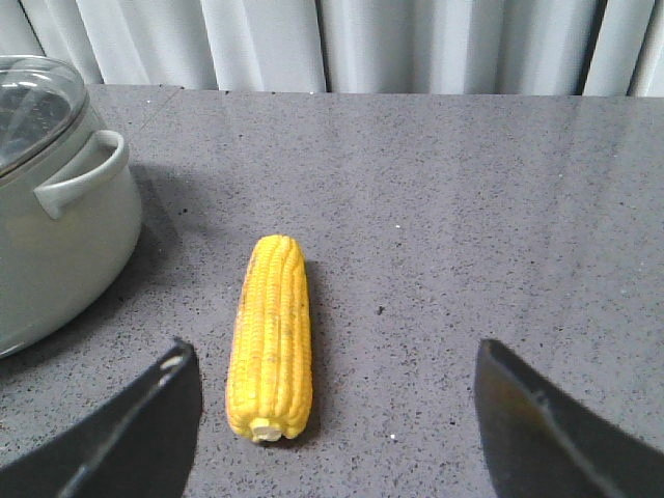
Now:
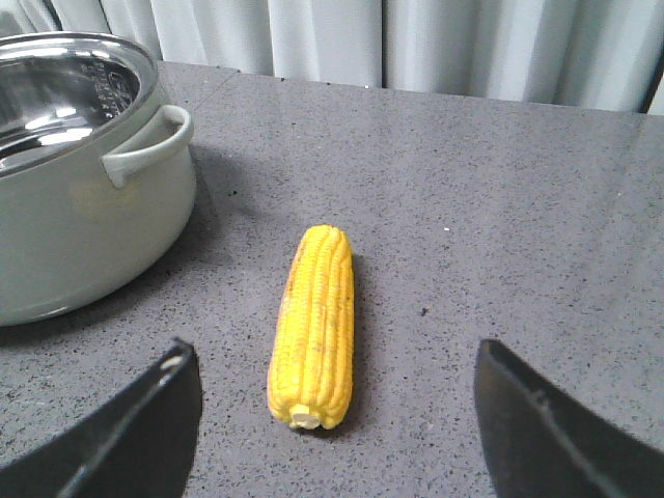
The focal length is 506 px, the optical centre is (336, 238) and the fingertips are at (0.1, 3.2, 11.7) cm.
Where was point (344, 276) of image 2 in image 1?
[297, 283]
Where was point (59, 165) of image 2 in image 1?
out of view
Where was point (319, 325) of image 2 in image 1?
[273, 335]
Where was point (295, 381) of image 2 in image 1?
[251, 395]
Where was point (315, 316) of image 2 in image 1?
[269, 328]
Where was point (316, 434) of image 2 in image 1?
[281, 445]
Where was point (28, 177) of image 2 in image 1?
out of view
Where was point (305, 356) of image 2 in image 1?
[260, 369]
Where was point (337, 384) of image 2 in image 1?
[295, 393]
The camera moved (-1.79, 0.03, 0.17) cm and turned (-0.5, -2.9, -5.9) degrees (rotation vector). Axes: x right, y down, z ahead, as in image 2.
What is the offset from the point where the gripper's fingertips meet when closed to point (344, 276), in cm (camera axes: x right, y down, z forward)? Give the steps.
Same point in image 1: (297, 283)
Lens distortion: small
Without the rotation = (297, 283) rotated by (0.5, 2.9, 5.9) degrees = (318, 276)
Shift in x = 318 − 344 = -26 px
Pixels from centre = 318 − 336 = -18 px
Depth = (focal length × move right − pixels from centre × move ahead) ÷ shift = (506 × (-1.79) − (-18) × 0.17) ÷ (-26) = (-905.74 − (-3.06)) ÷ (-26) = -902.68 ÷ (-26) = 34.7 cm
Right of the camera = (x − centre x) × depth ÷ focal length = (344 − 336) × 34.7 ÷ 506 = 0.5 cm
Down from the camera = (y − centre y) × depth ÷ focal length = (276 − 238) × 34.7 ÷ 506 = 2.6 cm
From the fingertips = (right, down, depth) − fingertips = (0.5, 2.6, 34.7) − (0.1, 3.2, 11.7) = (0.4, -0.6, 23.0) cm
If I closed now, would that point be between the fingertips? no
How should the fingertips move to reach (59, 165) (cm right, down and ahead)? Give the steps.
Same point in image 1: out of view, so can't triangulate
Depth ≈ 30.8 cm
Right of the camera ≈ -16.6 cm
Down from the camera ≈ -4.4 cm
From the fingertips = (right, down, depth) − fingertips = (-16.6, -4.4, 30.8) − (0.1, 3.2, 11.7) = (-16.7, -7.6, 19.1) cm
If I closed now, would that point be between the fingertips? no
